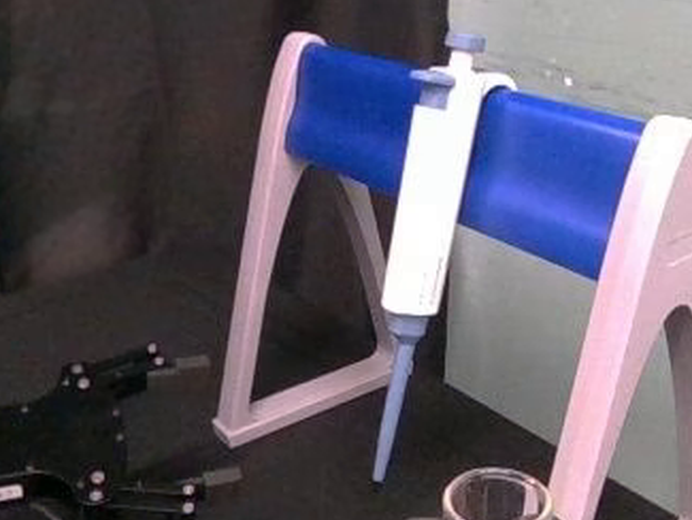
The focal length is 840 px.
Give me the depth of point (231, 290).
About 0.827 m from the camera.
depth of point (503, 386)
It's roughly 1.066 m from the lens.
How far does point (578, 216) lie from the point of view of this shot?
The camera is 0.361 m from point (578, 216).
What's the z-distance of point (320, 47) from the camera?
Somewhere near 0.516 m.
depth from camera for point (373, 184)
The camera is 0.474 m from point (373, 184).
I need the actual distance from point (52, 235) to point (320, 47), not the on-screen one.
I'd say 0.435 m.
